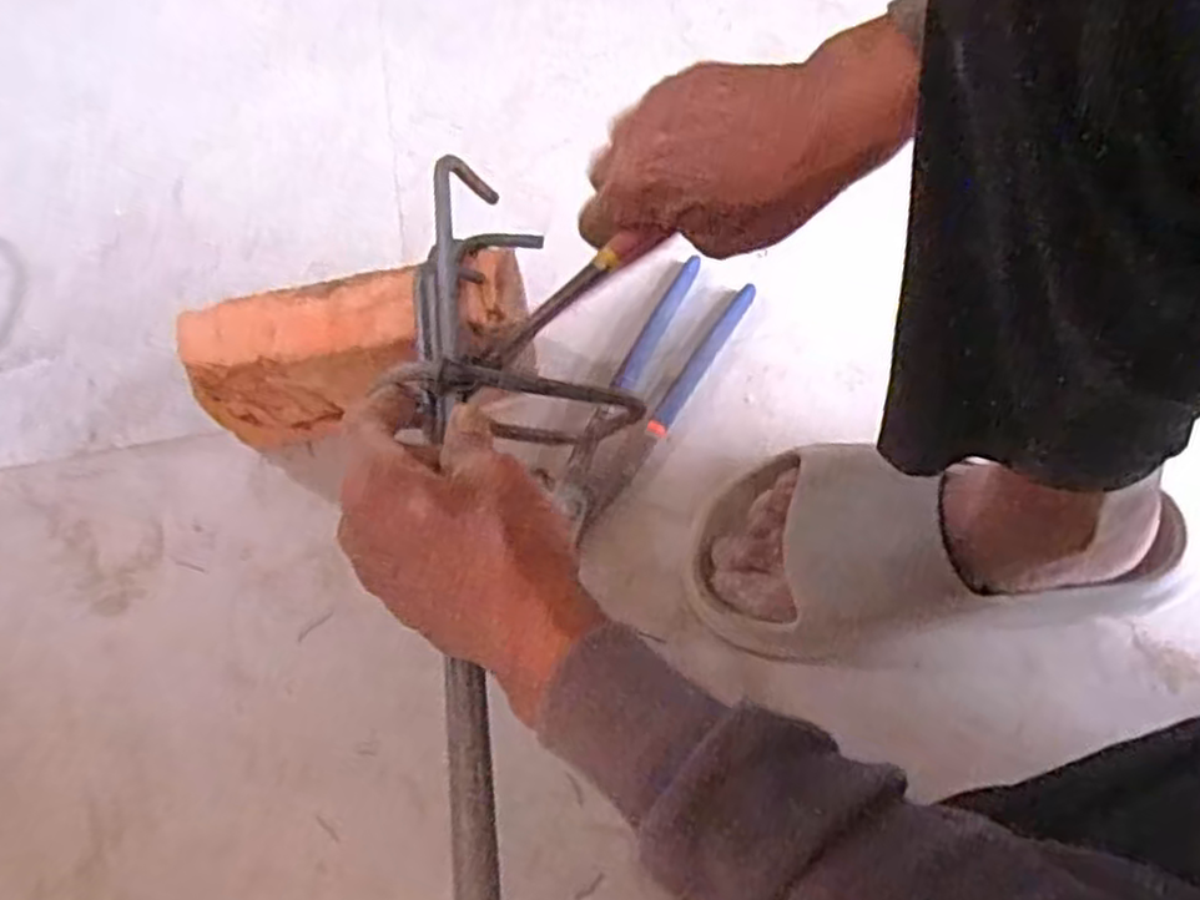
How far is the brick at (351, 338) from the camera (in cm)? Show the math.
Opposite edges: (186, 376), (527, 308)
Physical size ~ 20.7 cm
Apparent size = sqrt((527 - 186)**2 + (376 - 308)**2) = 348 px
Focal length ~ 920 px
Distance from the camera = focal length * physical size / apparent size = 920 * 20.7 / 348 = 54.7 cm
